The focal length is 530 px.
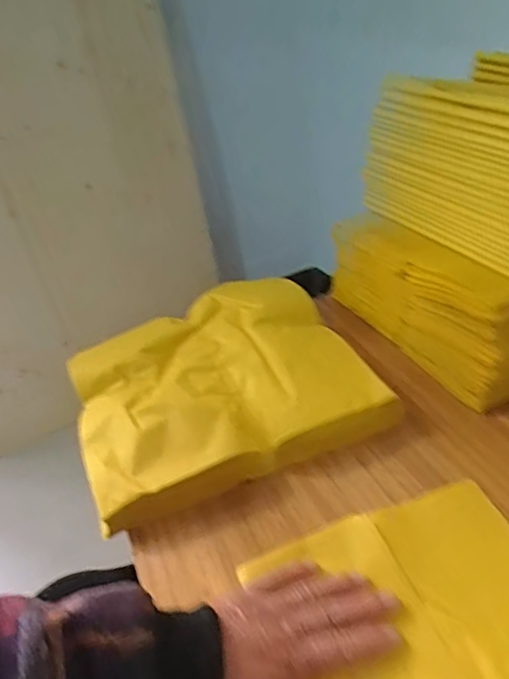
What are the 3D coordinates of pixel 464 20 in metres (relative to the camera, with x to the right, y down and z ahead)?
(0.410, -0.622, 1.030)

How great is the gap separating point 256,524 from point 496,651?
0.194 m

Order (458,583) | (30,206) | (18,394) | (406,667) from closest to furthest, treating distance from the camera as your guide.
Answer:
1. (406,667)
2. (458,583)
3. (30,206)
4. (18,394)

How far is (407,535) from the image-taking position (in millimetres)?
411

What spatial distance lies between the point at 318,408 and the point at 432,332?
14.7 cm

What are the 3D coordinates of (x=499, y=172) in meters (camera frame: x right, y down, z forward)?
(0.229, -0.156, 0.494)

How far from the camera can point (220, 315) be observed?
61.7cm

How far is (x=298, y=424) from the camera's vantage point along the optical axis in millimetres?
490

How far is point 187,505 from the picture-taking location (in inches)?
18.47

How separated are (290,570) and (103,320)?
0.849 meters

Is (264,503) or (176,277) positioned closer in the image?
(264,503)

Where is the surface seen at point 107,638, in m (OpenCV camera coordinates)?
(-0.084, 0.170, 0.300)

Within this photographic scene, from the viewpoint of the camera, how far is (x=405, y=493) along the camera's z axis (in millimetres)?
466

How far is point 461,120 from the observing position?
50.1 centimetres

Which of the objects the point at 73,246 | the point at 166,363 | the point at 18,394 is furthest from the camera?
the point at 18,394

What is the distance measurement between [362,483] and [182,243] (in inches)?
27.53

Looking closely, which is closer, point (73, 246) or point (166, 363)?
point (166, 363)

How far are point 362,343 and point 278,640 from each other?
400mm

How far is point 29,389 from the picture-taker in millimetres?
1090

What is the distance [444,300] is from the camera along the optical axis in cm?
50.5

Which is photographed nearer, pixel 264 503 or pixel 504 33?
pixel 264 503

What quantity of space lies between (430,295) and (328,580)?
0.283m

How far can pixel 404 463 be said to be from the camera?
1.572 feet
